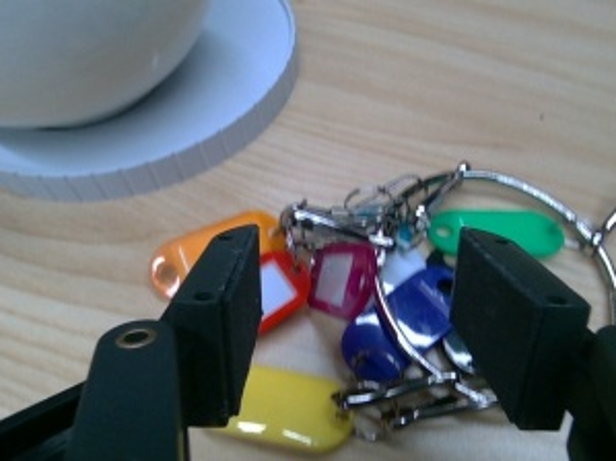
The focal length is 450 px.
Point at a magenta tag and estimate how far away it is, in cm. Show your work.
Location: (345, 262)
Opposite edges: (338, 316), (347, 243)
Apparent size = sqrt((347 - 338)^2 + (316 - 243)^2) = 74 px
Physical size: about 2.4 cm
Depth = focal length * physical size / apparent size = 450 * 2.4 / 74 = 14.6 cm
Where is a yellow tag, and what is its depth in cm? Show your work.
Location: (289, 416)
Opposite edges: (283, 444), (298, 374)
Apparent size = sqrt((298 - 283)^2 + (444 - 374)^2) = 72 px
Physical size: about 2.0 cm
Depth = focal length * physical size / apparent size = 450 * 2.0 / 72 = 12.5 cm
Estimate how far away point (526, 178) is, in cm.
18.0
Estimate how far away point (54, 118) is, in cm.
15.2
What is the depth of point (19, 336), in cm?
14.8
